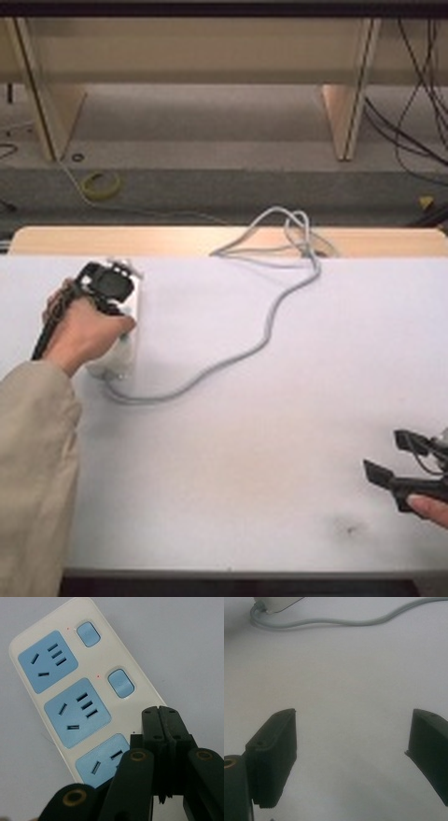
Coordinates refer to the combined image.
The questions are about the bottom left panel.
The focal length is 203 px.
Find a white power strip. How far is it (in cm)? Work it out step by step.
Location: (60, 703)
Edges: (43, 721), (132, 659)
Size in the image = sqrt((132 - 43)**2 + (721 - 659)**2) = 108 px
True size ~ 6.8 cm
Distance from the camera = focal length * true size / size in the image = 203 * 6.8 / 108 = 12.8 cm
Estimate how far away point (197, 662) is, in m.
0.152
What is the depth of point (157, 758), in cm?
7.8
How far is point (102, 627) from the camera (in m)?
0.135
